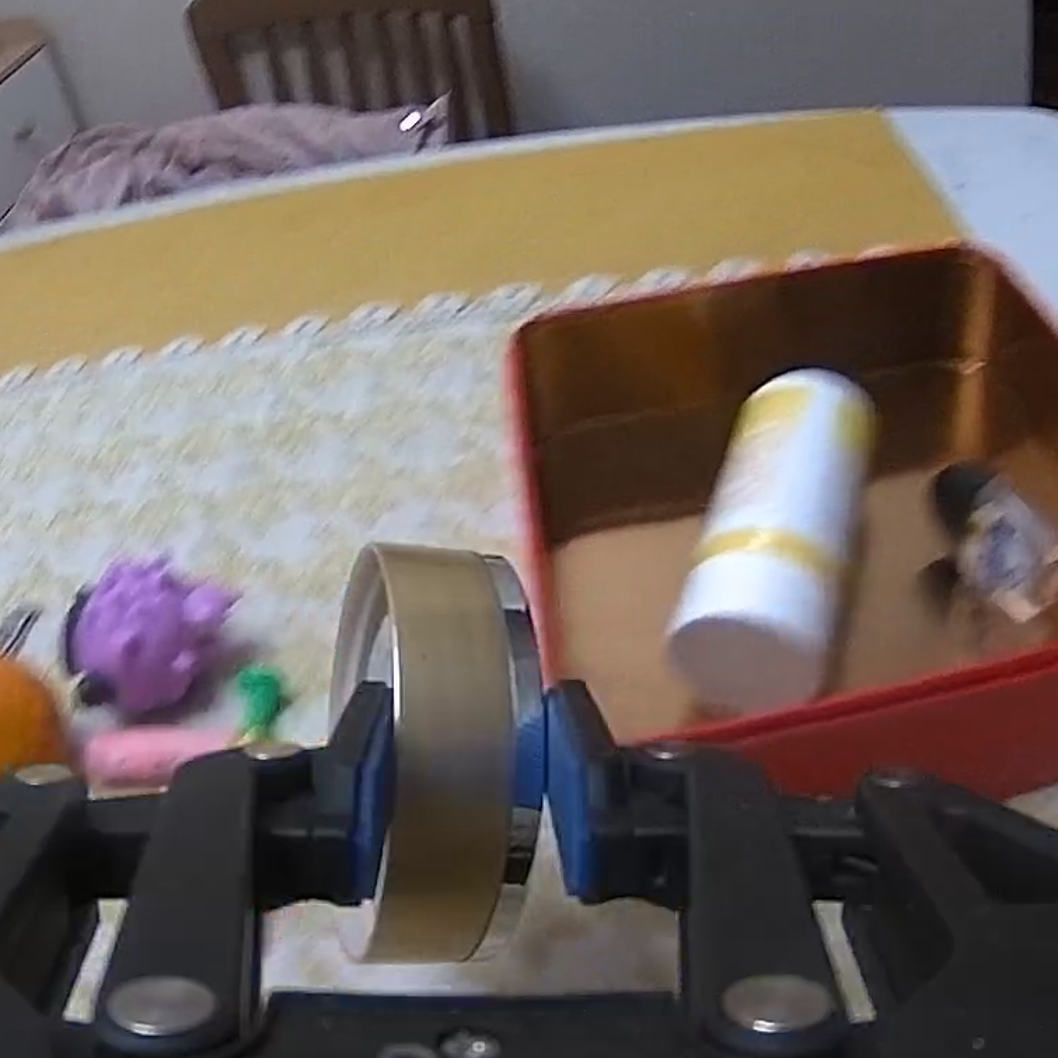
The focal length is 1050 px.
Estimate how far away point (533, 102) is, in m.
1.30
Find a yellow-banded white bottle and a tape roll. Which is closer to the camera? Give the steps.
Yellow-banded white bottle: pixel (777, 551), depth ~ 27.2 cm
Tape roll: pixel (439, 753), depth ~ 12.8 cm
Depths: 12.8 < 27.2
Answer: tape roll
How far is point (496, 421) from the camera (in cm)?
42.7
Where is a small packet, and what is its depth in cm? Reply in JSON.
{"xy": [1008, 558], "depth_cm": 27.5}
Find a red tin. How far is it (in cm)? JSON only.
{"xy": [918, 725], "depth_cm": 22.4}
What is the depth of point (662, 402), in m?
0.39
